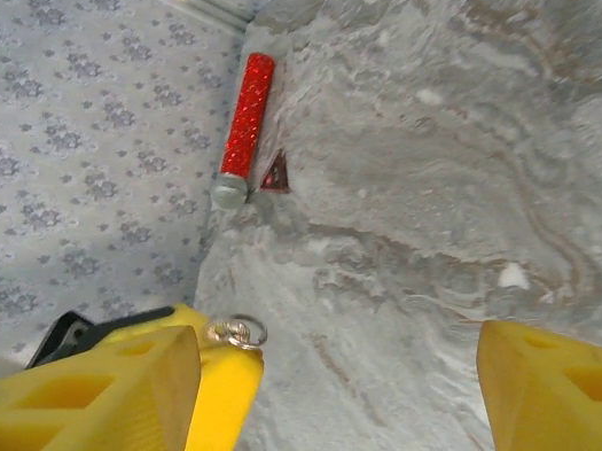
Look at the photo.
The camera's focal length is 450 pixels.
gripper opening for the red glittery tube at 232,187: 4.0 centimeters.
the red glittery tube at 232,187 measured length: 22.8 centimeters.
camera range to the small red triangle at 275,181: 57.2 centimeters.
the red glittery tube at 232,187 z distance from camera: 60.5 centimeters.
